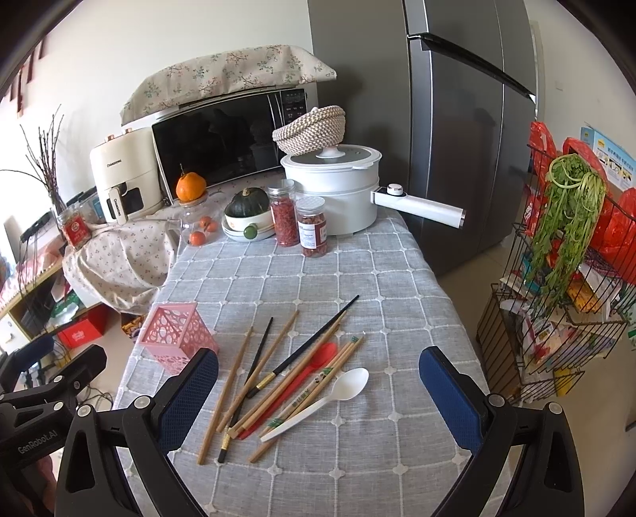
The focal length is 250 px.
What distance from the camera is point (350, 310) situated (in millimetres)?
403

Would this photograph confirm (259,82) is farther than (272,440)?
Yes

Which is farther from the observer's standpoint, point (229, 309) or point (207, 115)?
point (207, 115)

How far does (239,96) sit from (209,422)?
2.384 feet

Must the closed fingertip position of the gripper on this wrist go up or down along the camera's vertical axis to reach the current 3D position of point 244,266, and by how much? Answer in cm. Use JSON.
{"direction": "up", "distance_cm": 6.6}

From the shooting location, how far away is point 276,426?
26.0cm

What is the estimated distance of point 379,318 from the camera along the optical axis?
384mm

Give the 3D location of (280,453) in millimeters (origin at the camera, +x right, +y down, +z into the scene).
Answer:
(-47, 207, 236)

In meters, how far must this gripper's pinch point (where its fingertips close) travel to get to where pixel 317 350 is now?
0.223

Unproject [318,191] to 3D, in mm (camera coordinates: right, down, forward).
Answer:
(-2, -182, 482)

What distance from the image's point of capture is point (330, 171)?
17.61 inches

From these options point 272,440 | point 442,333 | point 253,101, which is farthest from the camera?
point 253,101

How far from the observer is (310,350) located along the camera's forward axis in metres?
0.352

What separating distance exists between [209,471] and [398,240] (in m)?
0.558

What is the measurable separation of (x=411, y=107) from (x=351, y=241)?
385 mm

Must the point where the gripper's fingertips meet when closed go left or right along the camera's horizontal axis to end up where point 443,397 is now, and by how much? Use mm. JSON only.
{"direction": "right", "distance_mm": 48}

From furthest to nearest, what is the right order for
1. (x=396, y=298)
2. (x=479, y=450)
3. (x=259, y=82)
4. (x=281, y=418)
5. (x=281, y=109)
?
(x=281, y=109)
(x=259, y=82)
(x=396, y=298)
(x=281, y=418)
(x=479, y=450)

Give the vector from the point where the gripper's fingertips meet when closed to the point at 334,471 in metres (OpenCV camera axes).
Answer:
(0.015, 0.178, 0.084)

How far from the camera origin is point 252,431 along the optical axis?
10.13 inches

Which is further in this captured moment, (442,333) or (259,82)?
(259,82)

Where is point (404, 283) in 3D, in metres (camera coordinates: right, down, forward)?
(0.156, 0.007, 0.436)

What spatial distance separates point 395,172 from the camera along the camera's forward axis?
63.8 cm

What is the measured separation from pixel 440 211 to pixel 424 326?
9.38 inches

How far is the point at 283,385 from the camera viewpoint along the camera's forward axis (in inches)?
11.72

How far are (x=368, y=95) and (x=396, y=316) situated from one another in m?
0.641

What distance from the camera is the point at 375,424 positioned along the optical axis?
0.255m

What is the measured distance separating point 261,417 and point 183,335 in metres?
0.141
